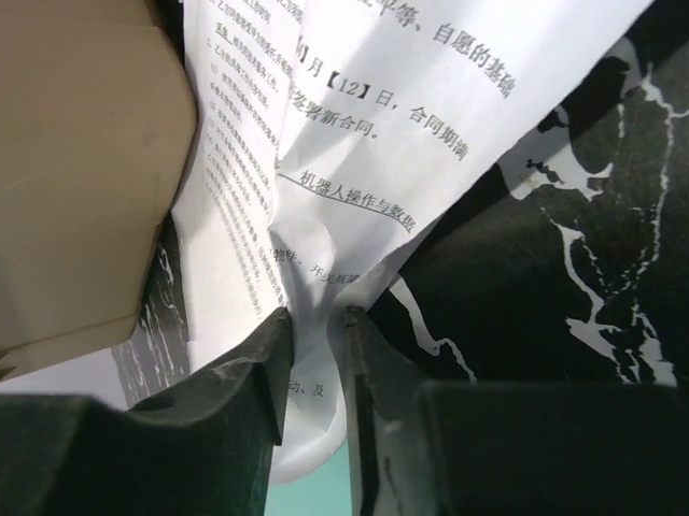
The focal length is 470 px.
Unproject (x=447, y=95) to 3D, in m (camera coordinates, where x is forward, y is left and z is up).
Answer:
(0.084, -0.019, 0.029)

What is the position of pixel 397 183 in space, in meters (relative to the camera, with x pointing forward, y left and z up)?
(0.100, -0.011, 0.016)

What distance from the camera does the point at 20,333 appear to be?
1.203 ft

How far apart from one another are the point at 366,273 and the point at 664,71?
7.4 cm

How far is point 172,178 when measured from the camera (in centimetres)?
25.3

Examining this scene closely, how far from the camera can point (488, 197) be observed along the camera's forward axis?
0.10 meters

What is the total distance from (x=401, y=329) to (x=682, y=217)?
0.256ft

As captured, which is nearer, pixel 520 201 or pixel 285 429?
pixel 520 201

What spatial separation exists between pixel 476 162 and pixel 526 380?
0.05m

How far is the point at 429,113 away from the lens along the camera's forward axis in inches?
3.47

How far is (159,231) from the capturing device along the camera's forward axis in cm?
31.6

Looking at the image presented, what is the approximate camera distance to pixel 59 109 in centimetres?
18.5

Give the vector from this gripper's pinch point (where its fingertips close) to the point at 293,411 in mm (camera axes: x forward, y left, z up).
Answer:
(4, 8, -31)

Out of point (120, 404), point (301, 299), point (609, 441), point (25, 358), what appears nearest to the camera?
point (609, 441)

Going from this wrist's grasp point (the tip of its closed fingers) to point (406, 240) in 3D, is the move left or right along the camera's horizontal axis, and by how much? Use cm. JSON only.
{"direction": "right", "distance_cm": 2.4}

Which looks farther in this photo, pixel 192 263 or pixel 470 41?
pixel 192 263

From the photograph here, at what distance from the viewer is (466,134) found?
8.7 cm

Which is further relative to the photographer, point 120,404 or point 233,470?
point 120,404

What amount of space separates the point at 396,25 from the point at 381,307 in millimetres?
83

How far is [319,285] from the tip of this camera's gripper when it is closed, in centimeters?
2.9

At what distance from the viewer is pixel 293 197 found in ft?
0.35

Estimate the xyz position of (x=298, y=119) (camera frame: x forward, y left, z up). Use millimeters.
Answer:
(96, 9, 28)

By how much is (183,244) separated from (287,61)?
175 millimetres

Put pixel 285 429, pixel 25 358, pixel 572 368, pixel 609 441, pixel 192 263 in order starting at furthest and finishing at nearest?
pixel 25 358 > pixel 192 263 > pixel 285 429 > pixel 572 368 > pixel 609 441

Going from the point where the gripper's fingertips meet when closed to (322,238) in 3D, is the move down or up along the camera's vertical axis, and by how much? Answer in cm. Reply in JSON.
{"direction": "up", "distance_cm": 2.4}

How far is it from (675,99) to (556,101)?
1.7 centimetres

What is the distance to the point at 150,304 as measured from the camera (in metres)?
0.45
